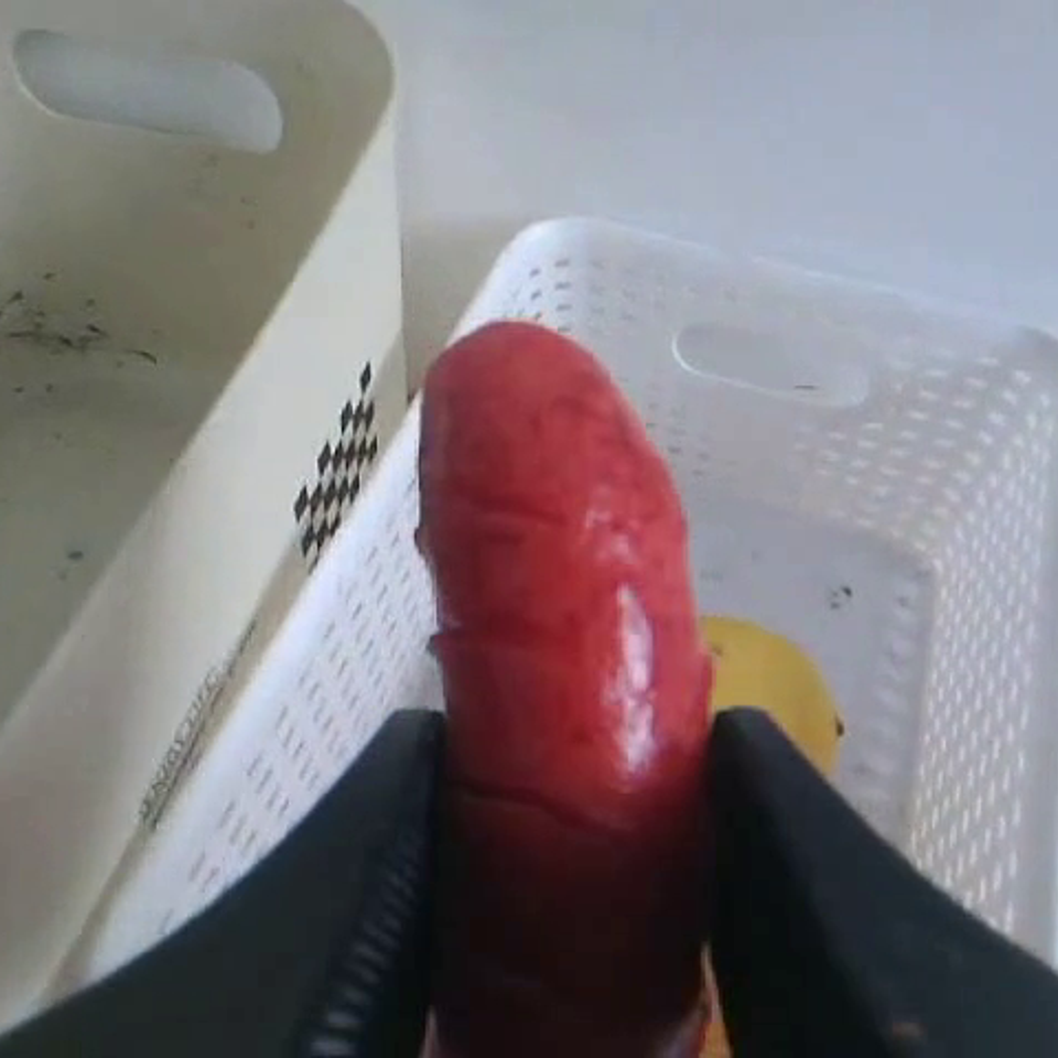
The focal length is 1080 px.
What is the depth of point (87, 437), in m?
0.348
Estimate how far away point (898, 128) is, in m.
0.246
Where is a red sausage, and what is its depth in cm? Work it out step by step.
Position in the image: (554, 530)
Edges: (446, 694), (708, 686)
Span in the image = sqrt((708 - 446)^2 + (694 - 686)^2) = 262 px
True span: about 2.4 cm
Depth = focal length * true span / span in the image = 1080 * 2.4 / 262 = 9.9 cm
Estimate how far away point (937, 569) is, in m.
0.317
